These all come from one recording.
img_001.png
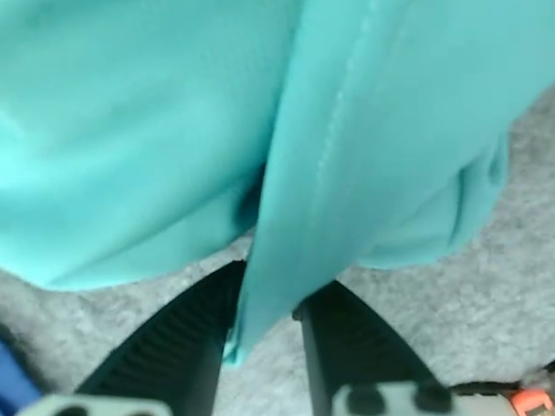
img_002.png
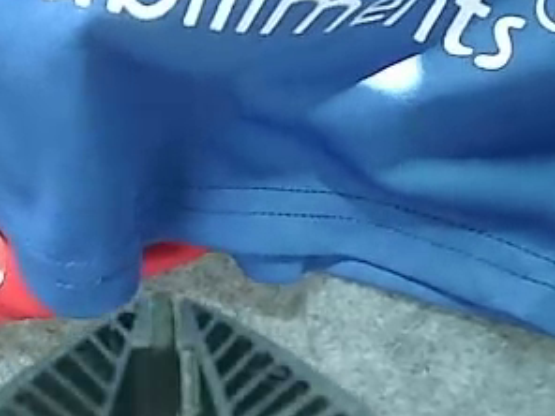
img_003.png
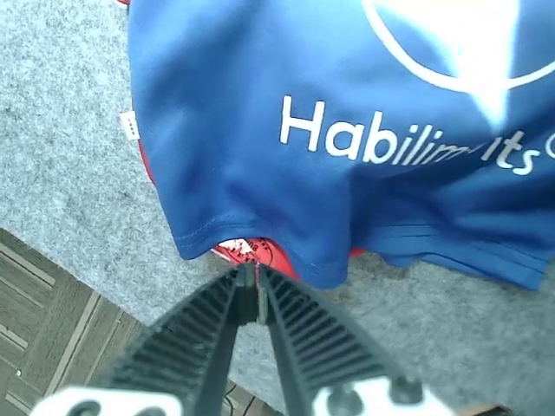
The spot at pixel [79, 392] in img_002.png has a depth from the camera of 11.0 centimetres.
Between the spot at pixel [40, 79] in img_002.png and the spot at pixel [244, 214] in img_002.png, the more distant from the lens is the spot at pixel [244, 214] in img_002.png.
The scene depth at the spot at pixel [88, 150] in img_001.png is 10.5 centimetres.
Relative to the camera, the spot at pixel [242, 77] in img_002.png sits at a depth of 18.9 centimetres.
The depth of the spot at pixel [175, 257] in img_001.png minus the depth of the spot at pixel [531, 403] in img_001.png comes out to -9.8 centimetres.
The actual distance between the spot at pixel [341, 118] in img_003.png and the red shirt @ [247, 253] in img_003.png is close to 11.3 centimetres.
